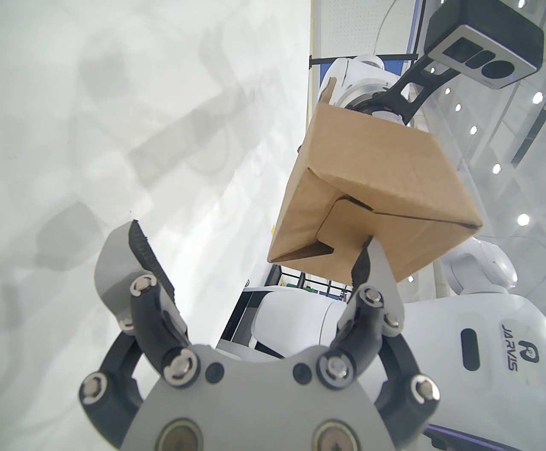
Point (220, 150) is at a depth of 9.5 in.
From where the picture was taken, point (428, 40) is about 4.6 in away.
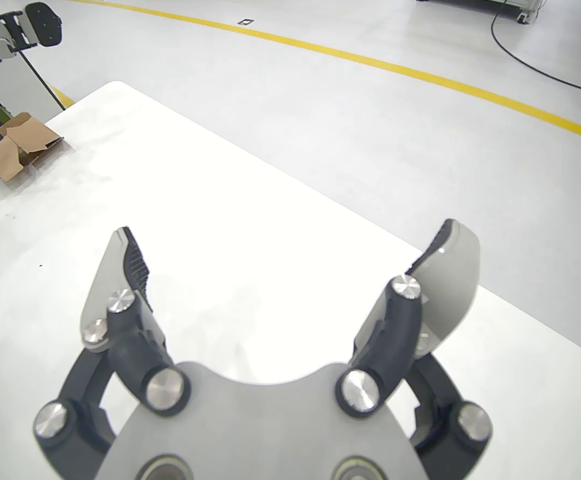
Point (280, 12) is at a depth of 78.4 in.
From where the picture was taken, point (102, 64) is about 56.3 in away.
